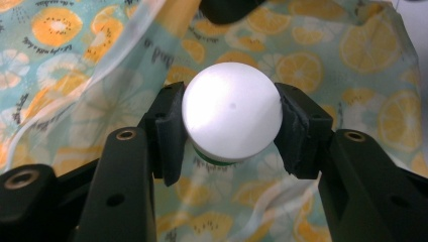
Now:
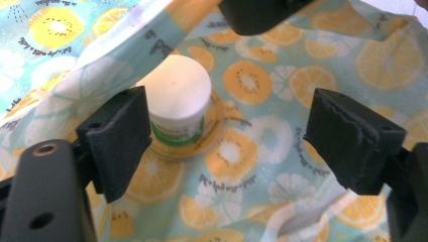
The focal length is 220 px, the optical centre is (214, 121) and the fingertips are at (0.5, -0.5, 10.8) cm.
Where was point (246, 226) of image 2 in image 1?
[236, 209]
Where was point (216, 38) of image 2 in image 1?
[206, 31]
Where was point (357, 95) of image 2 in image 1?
[341, 79]
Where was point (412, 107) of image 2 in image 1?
[389, 88]
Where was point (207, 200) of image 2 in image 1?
[200, 178]
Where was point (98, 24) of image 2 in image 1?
[95, 22]
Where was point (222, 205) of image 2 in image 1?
[214, 182]
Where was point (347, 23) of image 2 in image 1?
[322, 9]
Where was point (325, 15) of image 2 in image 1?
[299, 1]
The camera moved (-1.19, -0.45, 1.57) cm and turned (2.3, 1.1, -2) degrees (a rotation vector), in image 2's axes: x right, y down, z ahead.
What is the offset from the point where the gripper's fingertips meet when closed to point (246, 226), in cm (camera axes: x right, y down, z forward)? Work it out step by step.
Same point in image 1: (236, 209)
Lens distortion: small
Without the rotation = (236, 209) rotated by (-2.3, -1.1, 2) degrees = (229, 220)
Shift in x = 229 - 246 = -17 px
Pixels from centre = 229 - 214 = 15 px
Depth = (focal length * move right - pixels from centre * move ahead) / shift = (220 * (-1.19) - 15 * 1.57) / (-17) = (-261.8 - 23.55) / (-17) = -285.35 / (-17) = 16.8 cm
Right of the camera = (x - centre x) * depth / focal length = (246 - 214) * 16.8 / 220 = 2.4 cm
Down from the camera = (y - centre y) * depth / focal length = (226 - 121) * 16.8 / 220 = 8.0 cm
Offset = (right, down, depth) - fingertips = (2.4, 8.0, 16.8) - (0.5, -0.5, 10.8) = (1.9, 8.5, 6.0) cm
Would the fingertips close on that exact spot? no
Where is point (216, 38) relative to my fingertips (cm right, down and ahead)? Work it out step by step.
Same point in image 1: (206, 31)
Lens distortion: small
Without the rotation = (206, 31) rotated by (-2.3, -1.1, 2) degrees = (205, 41)
Shift in x = 205 - 216 = -11 px
Pixels from centre = 205 - 214 = -9 px
Depth = (focal length * move right - pixels from centre * move ahead) / shift = (220 * (-1.19) - (-9) * 1.57) / (-11) = (-261.8 - (-14.13)) / (-11) = -247.67 / (-11) = 22.5 cm
Right of the camera = (x - centre x) * depth / focal length = (216 - 214) * 22.5 / 220 = 0.2 cm
Down from the camera = (y - centre y) * depth / focal length = (38 - 121) * 22.5 / 220 = -8.5 cm
Offset = (right, down, depth) - fingertips = (0.2, -8.5, 22.5) - (0.5, -0.5, 10.8) = (-0.3, -8.0, 11.7) cm
Would the fingertips close on that exact spot? no
